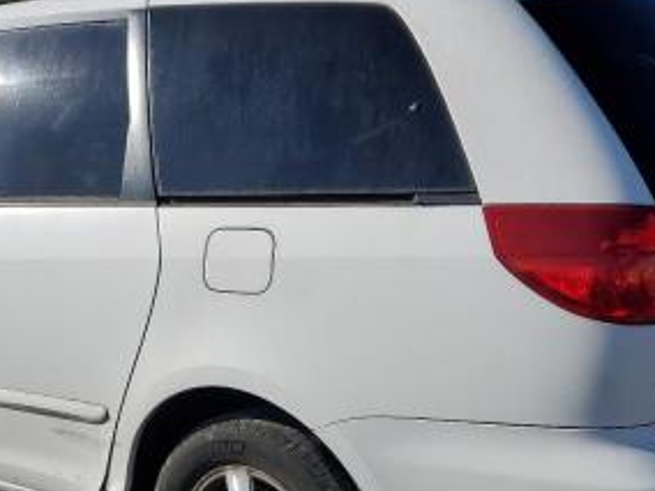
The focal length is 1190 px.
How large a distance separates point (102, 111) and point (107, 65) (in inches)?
5.5

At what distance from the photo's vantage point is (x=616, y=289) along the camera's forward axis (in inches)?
101

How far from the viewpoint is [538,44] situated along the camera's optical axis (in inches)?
111

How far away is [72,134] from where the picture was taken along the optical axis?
3.49 meters

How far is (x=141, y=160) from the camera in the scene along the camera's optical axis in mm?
3274

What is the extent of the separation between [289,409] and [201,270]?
439 millimetres

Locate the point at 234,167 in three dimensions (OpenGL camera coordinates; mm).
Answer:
(-244, 203, -3103)

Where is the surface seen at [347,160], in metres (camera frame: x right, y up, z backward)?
(0.04, 0.20, -2.93)

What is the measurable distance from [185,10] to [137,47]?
182mm

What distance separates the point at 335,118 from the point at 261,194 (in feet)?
0.86

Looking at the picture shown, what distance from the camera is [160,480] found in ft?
10.4

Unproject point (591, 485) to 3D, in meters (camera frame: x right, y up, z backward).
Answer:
(0.55, -0.51, -2.56)

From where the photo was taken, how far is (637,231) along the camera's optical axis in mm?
2601

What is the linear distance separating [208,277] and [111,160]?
1.84 ft

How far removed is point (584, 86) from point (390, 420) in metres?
0.86

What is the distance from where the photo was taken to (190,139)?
3.22 m

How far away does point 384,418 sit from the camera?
275 cm

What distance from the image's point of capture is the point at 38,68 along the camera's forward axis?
3.64 metres
